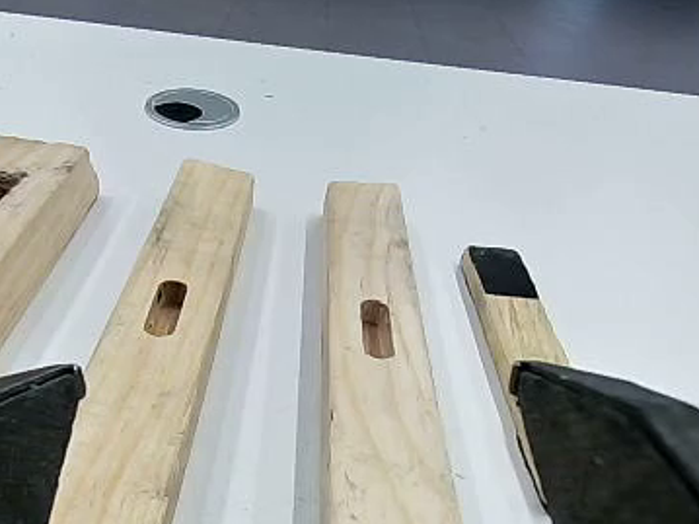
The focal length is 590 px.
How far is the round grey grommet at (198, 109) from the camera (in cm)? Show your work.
True span ≈ 5.6 cm
Endpoints: (147, 109), (238, 109)
Span in the image = 238 - 147 = 91 px
Depth = focal length · true span / span in the image = 590 · 5.6 / 91 = 36.3 cm
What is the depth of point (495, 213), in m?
0.318
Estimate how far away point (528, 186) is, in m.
0.343
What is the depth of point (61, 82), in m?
0.381
